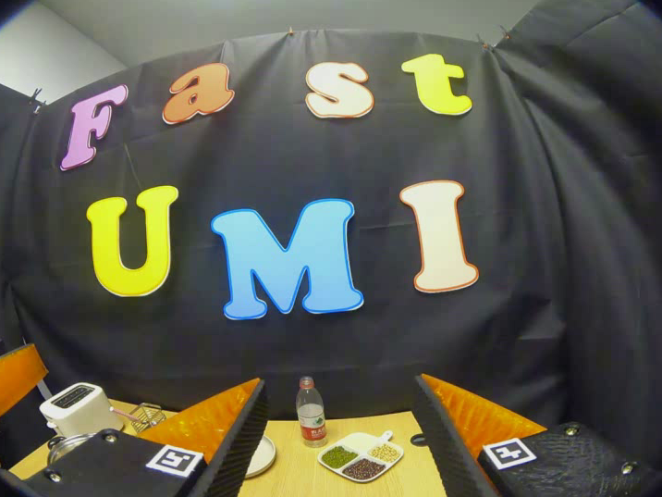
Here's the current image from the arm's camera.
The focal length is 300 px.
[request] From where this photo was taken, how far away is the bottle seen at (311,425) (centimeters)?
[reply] 55.5 cm
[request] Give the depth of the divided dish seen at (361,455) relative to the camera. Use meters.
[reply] 0.488 m
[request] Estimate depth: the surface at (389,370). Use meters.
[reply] 0.686 m
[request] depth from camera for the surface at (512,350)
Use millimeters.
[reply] 640 mm
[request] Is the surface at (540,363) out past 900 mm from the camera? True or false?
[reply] False
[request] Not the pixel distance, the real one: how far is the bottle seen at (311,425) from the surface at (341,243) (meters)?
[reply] 0.485 m
